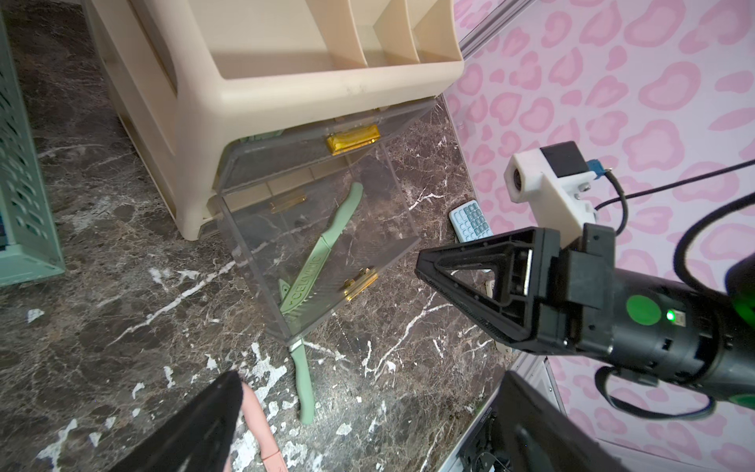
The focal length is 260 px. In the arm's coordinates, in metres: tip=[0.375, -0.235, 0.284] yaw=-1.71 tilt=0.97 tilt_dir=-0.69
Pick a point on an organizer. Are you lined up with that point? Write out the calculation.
Organizer: at (185, 76)
Going straight down, the gripper lands at: (224, 344)
Offset right in the image ≈ -0.072 m
Offset up in the image ≈ 0.098 m
Image right, in the arm's axes = (cos(yaw), sin(yaw)) = (cos(-1.71), sin(-1.71)) = (-0.139, -0.990)
Image up, in the arm's axes = (-sin(yaw), cos(yaw)) = (0.990, -0.139)
Move = offset right × image right + offset up × image up = -0.072 × (-0.139, -0.990) + 0.098 × (0.990, -0.139) = (0.107, 0.058) m
Goal = tip + move = (0.375, -0.235) + (0.107, 0.058) = (0.482, -0.177) m
Length of the move = √(0.107² + 0.058²) = 0.122 m
Lined up (within 0.02 m)? 0.122 ≥ 0.02, so no
